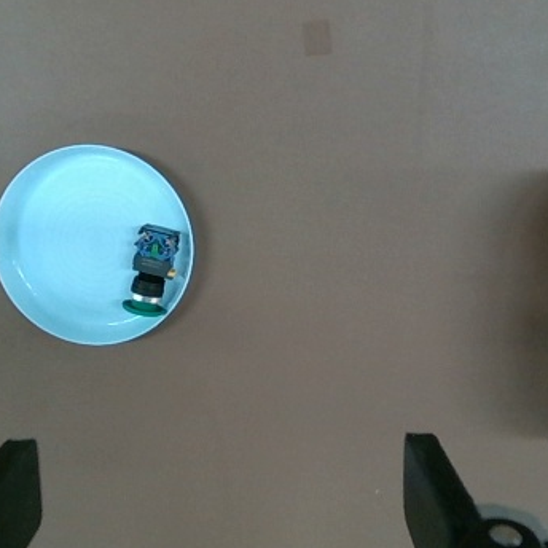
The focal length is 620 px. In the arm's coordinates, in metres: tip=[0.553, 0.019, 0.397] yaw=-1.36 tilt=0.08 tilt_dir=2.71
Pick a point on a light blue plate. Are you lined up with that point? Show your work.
Light blue plate: at (70, 215)
Going straight down, the gripper lands at: (275, 214)
Offset right in the picture ≈ -0.189 m
Offset up in the picture ≈ 0.003 m
Picture right, in the arm's axes = (cos(yaw), sin(yaw)) = (cos(-1.36), sin(-1.36)) = (0.209, -0.978)
Picture up, in the arm's axes = (-sin(yaw), cos(yaw)) = (0.978, 0.209)
Move = offset right × picture right + offset up × picture up = -0.189 × (0.209, -0.978) + 0.003 × (0.978, 0.209) = (-0.037, 0.185) m
New position = tip + move = (0.553, 0.019) + (-0.037, 0.185) = (0.516, 0.204) m
Length of the move = √((-0.037)² + 0.185²) = 0.189 m
Lined up (within 0.02 m)? 0.189 ≥ 0.02, so no
